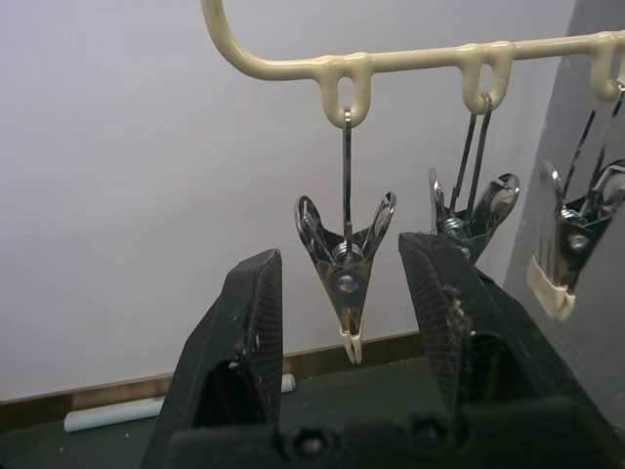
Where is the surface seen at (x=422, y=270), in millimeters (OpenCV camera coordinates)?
(24, 9, 86)

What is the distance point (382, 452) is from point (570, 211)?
0.198m

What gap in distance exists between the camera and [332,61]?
146 mm

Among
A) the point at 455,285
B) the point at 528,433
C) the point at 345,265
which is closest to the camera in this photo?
the point at 528,433

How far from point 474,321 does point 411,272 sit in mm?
32

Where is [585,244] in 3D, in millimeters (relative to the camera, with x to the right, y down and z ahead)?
(140, 7, 197)

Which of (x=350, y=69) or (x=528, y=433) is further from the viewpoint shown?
(x=350, y=69)

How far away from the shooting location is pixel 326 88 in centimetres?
15.2

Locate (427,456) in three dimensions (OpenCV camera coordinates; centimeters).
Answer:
(1.5, 3.0, 5.0)

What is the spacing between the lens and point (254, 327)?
0.236 ft

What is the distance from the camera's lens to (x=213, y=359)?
66mm

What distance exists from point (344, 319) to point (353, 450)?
0.103m

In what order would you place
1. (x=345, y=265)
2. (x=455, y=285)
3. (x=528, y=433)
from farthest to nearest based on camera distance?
(x=345, y=265)
(x=455, y=285)
(x=528, y=433)

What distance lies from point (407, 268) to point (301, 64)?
0.301 ft

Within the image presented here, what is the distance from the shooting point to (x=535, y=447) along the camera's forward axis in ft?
0.161

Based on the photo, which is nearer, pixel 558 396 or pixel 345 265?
pixel 558 396

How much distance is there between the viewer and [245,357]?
0.067m

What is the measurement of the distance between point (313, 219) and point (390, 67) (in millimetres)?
69

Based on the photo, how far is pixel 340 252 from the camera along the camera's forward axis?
14.8cm

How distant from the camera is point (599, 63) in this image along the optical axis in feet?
0.577

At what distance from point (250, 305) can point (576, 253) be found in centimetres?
19.5

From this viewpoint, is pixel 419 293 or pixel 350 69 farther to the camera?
pixel 350 69

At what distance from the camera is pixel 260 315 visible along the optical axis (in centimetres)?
7.7
